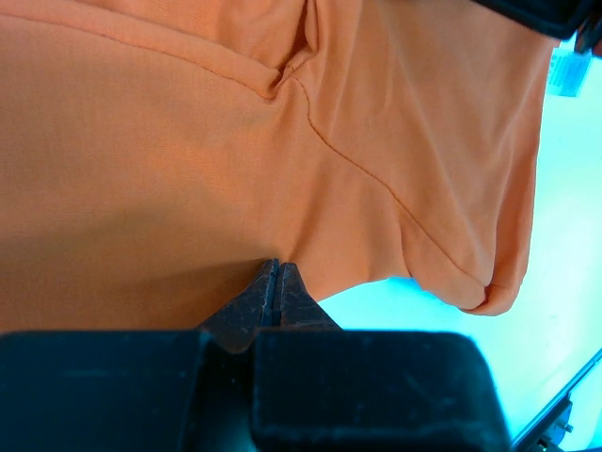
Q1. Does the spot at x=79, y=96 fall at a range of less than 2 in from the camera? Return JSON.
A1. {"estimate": false}

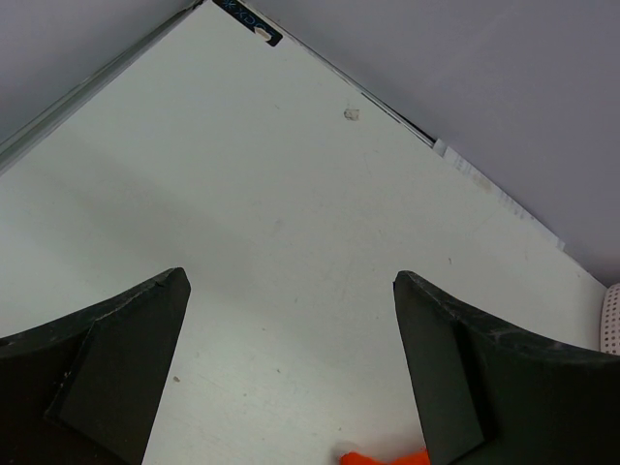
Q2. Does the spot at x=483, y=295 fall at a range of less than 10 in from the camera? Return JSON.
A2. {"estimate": false}

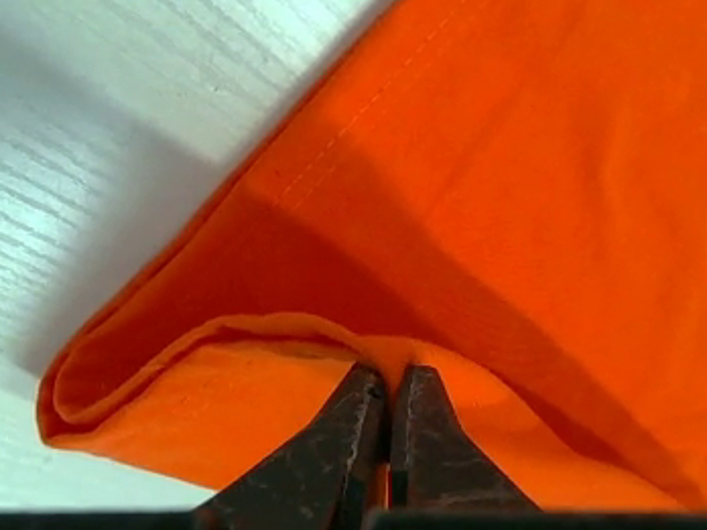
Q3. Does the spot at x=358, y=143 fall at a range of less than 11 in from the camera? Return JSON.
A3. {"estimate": true}

